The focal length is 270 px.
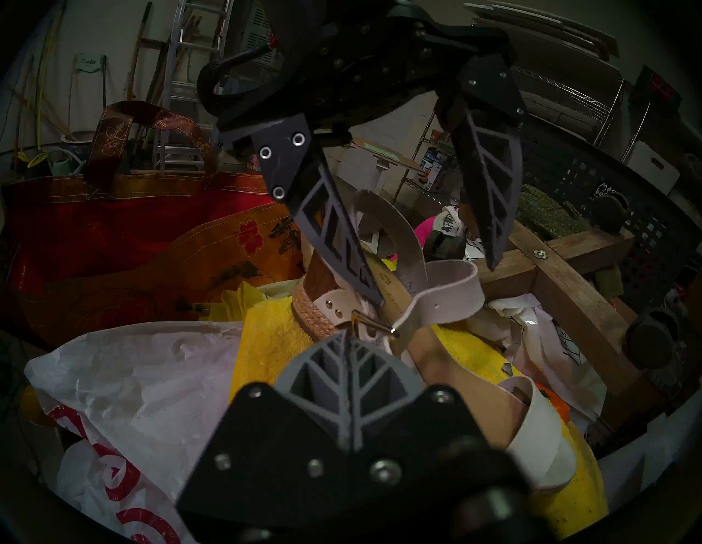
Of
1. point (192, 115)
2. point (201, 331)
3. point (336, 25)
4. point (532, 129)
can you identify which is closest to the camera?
point (336, 25)

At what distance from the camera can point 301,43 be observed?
9.6 centimetres

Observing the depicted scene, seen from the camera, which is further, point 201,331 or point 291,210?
point 201,331

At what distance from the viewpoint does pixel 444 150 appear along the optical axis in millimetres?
2067

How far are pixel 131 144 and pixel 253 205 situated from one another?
2335 mm

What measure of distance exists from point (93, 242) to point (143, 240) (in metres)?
0.06

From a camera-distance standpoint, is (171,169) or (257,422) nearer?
(257,422)

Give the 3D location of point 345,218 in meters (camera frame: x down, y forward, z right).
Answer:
(-0.020, 0.116, -0.001)

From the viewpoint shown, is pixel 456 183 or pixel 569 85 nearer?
pixel 569 85

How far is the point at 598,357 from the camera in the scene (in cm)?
20.3

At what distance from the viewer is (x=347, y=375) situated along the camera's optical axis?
0.09 metres

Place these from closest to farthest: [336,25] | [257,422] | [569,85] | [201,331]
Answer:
[257,422] < [336,25] < [201,331] < [569,85]

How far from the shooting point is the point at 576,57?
1217mm

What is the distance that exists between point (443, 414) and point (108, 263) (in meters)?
0.39

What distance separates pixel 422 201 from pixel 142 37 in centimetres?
270.6

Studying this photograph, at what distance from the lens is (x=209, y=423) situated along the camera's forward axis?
125 millimetres

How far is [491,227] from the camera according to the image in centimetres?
11.4

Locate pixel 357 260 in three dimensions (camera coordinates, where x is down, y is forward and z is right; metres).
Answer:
(-0.002, 0.119, 0.004)

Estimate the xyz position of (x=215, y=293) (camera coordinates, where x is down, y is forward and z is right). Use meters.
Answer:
(0.027, 0.252, -0.128)

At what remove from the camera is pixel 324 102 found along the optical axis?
0.393 ft

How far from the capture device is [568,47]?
118.4 cm

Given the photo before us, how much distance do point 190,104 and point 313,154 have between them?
257.0cm

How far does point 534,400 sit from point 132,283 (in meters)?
0.28
